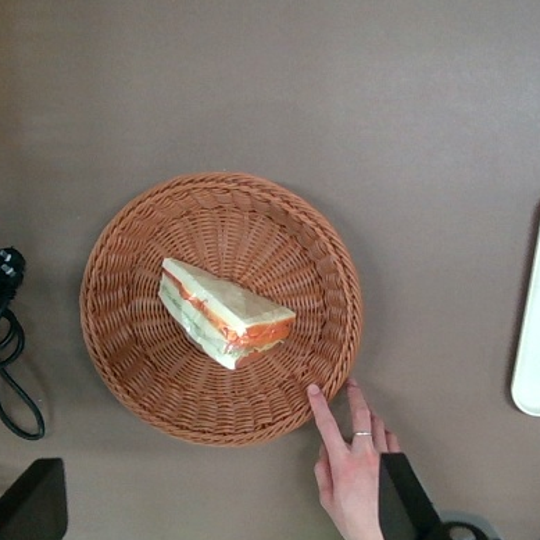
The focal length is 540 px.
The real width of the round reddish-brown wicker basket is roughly 29 centimetres.
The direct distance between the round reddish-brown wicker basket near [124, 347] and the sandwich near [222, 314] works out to 16 centimetres.
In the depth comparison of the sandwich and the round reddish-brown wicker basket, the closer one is the sandwich.
